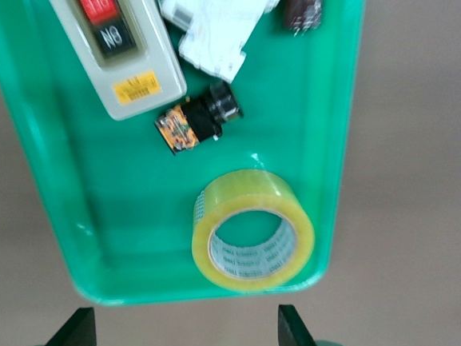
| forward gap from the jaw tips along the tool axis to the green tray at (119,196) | 0.144 m. |
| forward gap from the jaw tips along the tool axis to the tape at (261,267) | 0.145 m. |
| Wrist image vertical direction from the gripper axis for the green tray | Up. |
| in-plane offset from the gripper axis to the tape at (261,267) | 0.064 m right, 0.023 m down. |
